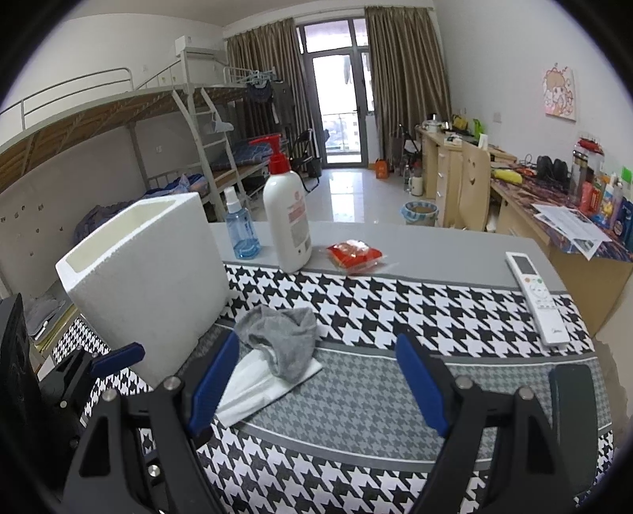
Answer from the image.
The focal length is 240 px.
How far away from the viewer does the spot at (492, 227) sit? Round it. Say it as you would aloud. Seventy-eight centimetres.
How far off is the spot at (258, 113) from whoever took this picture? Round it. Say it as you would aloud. Three hundred twenty-nine centimetres.
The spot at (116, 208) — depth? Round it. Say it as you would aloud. One hundred fifty-five centimetres.
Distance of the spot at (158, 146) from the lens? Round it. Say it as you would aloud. Two hundred seventeen centimetres.
